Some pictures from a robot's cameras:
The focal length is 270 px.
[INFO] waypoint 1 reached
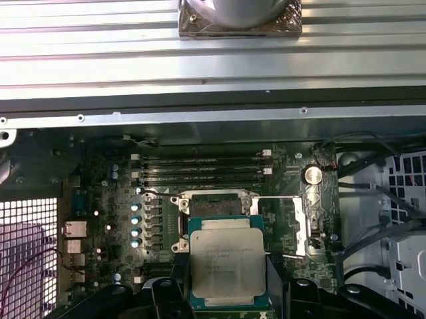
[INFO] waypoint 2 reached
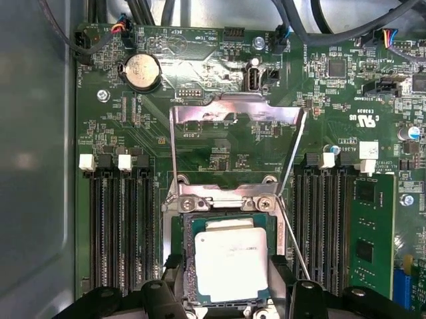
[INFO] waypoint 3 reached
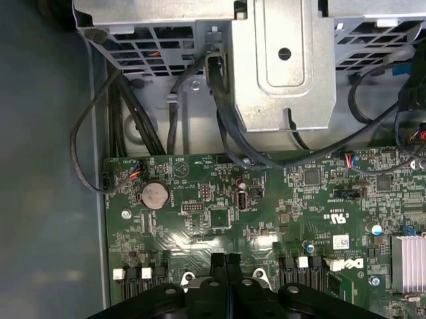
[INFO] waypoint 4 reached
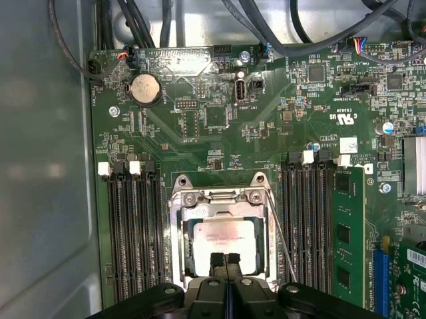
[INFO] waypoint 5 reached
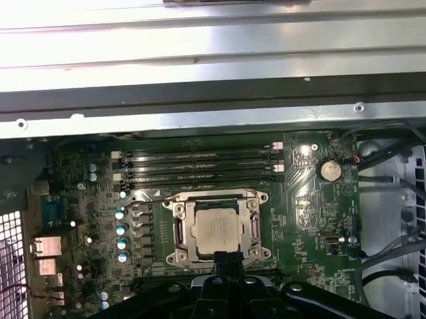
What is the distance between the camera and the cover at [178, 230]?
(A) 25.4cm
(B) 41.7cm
A
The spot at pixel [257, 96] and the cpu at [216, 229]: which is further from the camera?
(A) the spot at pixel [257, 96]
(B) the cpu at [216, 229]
B
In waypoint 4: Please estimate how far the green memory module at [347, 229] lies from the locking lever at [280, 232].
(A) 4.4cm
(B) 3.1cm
A
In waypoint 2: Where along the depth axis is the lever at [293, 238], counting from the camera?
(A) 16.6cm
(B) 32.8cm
A
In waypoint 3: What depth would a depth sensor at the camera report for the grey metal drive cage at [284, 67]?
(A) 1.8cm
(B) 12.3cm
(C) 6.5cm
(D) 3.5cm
B
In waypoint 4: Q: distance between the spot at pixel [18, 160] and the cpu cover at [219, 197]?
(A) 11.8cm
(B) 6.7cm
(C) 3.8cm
A
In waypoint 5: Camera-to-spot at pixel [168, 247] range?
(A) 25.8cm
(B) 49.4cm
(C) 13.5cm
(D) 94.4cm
A
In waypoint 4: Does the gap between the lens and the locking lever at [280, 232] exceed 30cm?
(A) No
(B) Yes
A
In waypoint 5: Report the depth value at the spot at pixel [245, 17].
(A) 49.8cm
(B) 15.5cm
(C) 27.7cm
C
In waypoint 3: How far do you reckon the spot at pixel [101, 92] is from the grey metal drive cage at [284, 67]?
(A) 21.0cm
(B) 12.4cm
B
